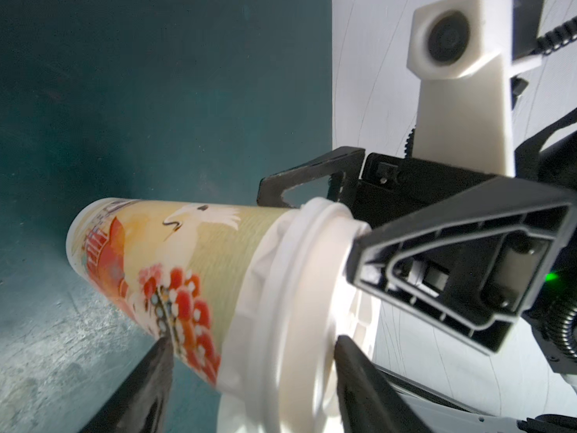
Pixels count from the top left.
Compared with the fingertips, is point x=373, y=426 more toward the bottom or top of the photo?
bottom
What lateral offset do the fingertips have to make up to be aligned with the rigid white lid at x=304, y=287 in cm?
1.4 to the right
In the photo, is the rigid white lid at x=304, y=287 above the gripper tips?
yes
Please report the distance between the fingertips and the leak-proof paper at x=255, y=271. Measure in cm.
3.6
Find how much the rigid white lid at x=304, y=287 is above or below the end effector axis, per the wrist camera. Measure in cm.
3.5 up
